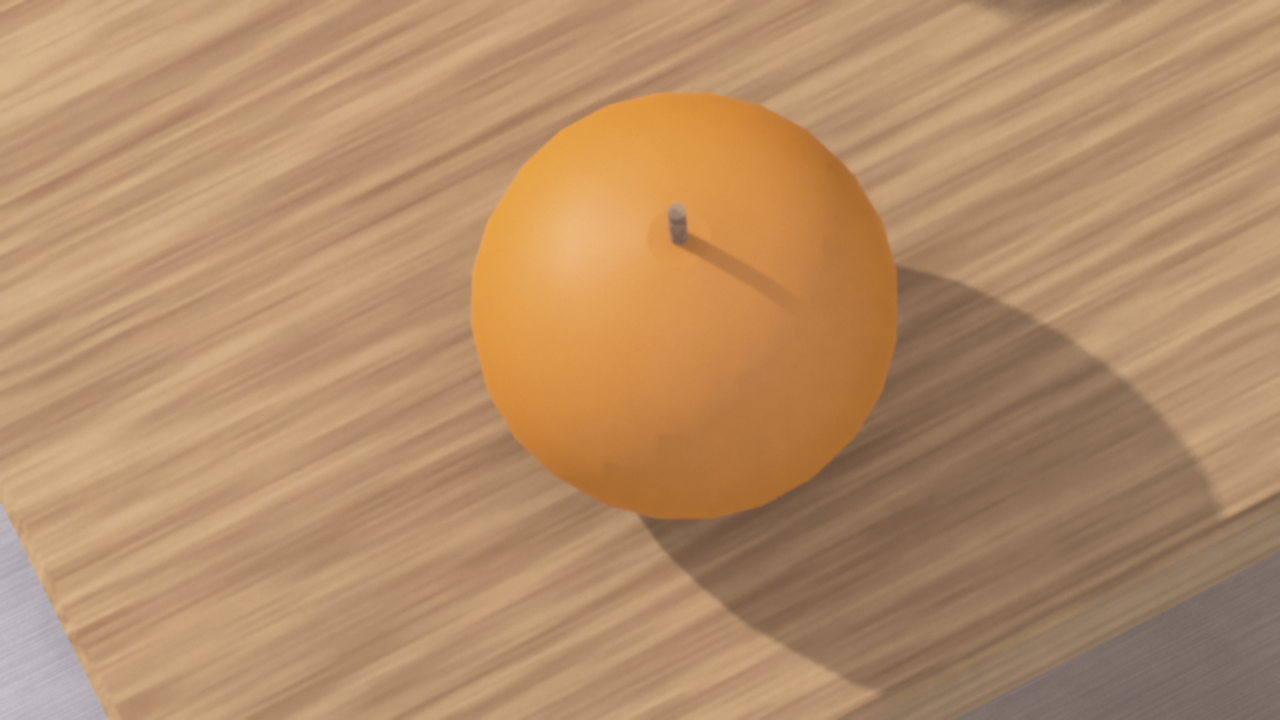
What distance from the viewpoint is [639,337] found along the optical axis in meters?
0.638

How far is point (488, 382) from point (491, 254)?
19 mm

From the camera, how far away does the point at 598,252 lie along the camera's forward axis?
2.103ft

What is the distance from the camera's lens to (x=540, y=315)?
64.4 cm

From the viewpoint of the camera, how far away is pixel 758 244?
64.0cm

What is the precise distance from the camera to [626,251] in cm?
64.0

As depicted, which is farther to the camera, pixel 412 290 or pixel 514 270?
pixel 412 290

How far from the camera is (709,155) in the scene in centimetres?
64.6

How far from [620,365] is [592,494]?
0.092 ft

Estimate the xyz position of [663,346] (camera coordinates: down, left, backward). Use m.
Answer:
(-0.002, -0.003, -0.638)

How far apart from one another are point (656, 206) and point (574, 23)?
78 millimetres

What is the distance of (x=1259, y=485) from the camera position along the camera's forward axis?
26.93 inches

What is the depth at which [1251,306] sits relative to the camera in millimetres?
693

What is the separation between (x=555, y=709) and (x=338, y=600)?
0.036 m

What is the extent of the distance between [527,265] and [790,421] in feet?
0.140

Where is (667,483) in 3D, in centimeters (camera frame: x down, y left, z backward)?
(1.7, -0.4, -64.9)

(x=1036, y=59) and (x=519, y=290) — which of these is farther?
(x=1036, y=59)

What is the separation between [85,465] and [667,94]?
106mm

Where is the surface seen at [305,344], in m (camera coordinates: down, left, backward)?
(-0.002, 0.050, -0.697)

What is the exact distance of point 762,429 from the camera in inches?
25.35
